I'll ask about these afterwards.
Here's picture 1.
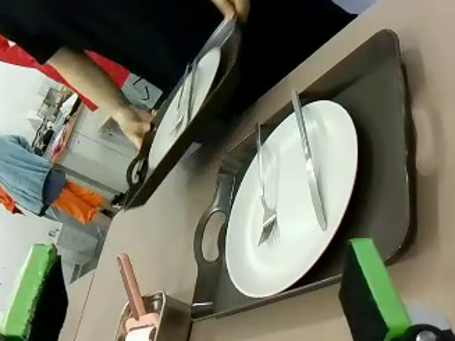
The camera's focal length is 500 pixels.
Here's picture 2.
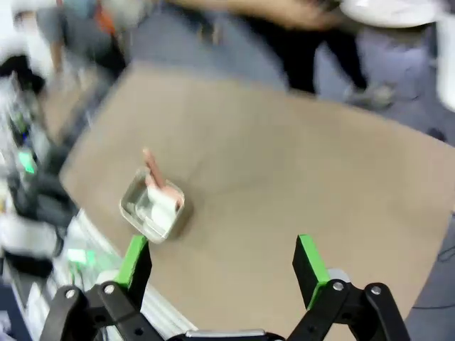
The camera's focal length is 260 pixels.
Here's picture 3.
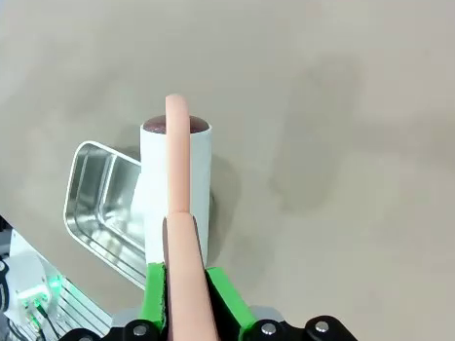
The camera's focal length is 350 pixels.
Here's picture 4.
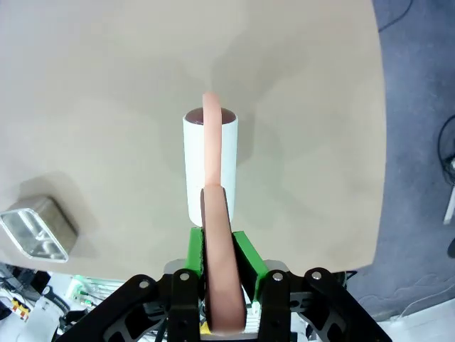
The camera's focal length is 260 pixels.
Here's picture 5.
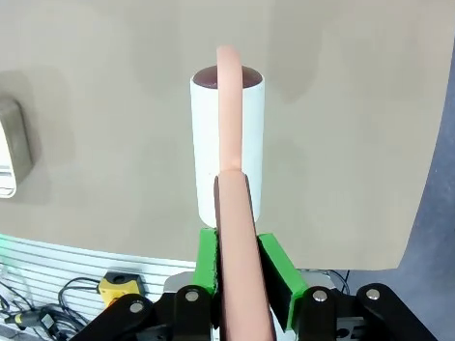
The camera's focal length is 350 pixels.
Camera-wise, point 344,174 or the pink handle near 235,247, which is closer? The pink handle near 235,247.
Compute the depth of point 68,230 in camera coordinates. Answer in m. 0.48m.
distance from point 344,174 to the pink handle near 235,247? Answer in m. 0.29m.
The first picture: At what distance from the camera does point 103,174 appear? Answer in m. 4.73m.
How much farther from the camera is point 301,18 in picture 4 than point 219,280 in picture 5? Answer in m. 0.08m.
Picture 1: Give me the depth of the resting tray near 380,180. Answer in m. 0.50m.
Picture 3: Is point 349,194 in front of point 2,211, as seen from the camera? Yes.
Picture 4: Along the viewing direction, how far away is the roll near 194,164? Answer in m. 0.19m.
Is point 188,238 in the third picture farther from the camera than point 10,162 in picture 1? No.
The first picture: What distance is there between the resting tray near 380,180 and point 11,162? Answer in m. 3.92m.
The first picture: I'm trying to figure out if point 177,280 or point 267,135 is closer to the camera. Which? Point 267,135.
